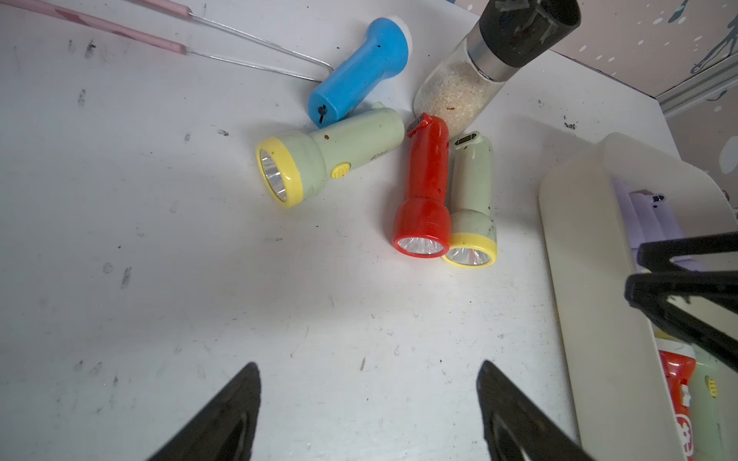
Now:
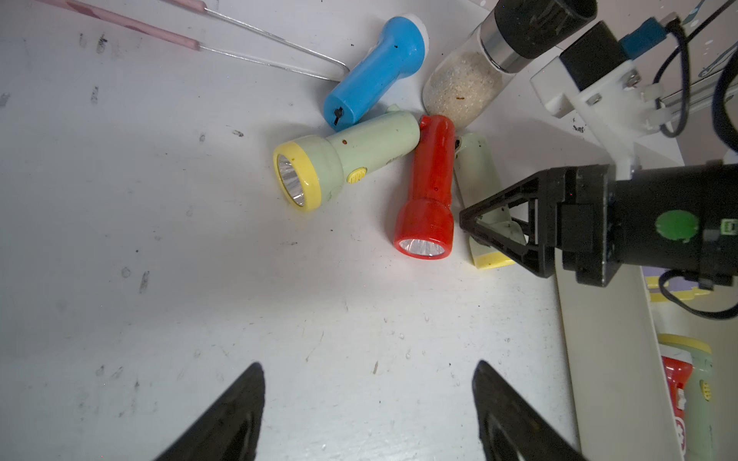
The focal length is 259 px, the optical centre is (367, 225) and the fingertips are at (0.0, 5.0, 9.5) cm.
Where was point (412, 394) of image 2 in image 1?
[401, 391]
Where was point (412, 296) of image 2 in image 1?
[401, 291]
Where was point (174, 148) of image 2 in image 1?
[159, 147]
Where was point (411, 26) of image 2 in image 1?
[394, 26]
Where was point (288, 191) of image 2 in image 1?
[272, 186]
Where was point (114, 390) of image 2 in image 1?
[92, 385]
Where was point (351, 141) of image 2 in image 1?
[333, 136]
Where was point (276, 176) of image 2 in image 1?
[260, 173]
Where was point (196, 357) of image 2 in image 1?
[177, 352]
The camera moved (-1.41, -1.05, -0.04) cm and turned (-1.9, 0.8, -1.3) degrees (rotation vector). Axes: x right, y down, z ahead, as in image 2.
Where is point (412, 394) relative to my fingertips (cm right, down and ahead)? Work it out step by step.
Same point in image 1: (401, 391)
Lens distortion: small
Without the rotation = (401, 391) rotated by (1.9, -0.8, 1.3) degrees = (393, 380)
Disparity in x = 393 - 412 = -19 px
Pixels from centre = 393 - 367 = 26 px
Depth = (focal length × move right - pixels from centre × move ahead) / disparity = (259 × (-1.41) - 26 × (-0.04)) / (-19) = (-365.19 - (-1.04)) / (-19) = -364.15 / (-19) = 19.2 cm
Right of the camera ≈ 3.3 cm
Down from the camera ≈ 11.7 cm
From the fingertips = (right, down, depth) - fingertips = (3.3, 11.7, 19.2) - (0.0, 5.0, 9.5) = (3.3, 6.7, 9.7) cm
Between the fingers? no
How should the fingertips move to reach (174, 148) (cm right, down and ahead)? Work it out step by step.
Same point in image 1: (159, 147)
Lens distortion: small
Without the rotation = (159, 147) rotated by (1.9, -0.8, 1.3) degrees = (153, 132)
Disparity in x = 153 - 174 = -21 px
Pixels from centre = 153 - 367 = -214 px
Depth = (focal length × move right - pixels from centre × move ahead) / disparity = (259 × (-1.41) - (-214) × (-0.04)) / (-21) = (-365.19 - 8.56) / (-21) = -373.75 / (-21) = 17.8 cm
Right of the camera ≈ -13.3 cm
Down from the camera ≈ -5.0 cm
From the fingertips = (right, down, depth) - fingertips = (-13.3, -5.0, 17.8) - (0.0, 5.0, 9.5) = (-13.3, -10.0, 8.3) cm
Between the fingers? no
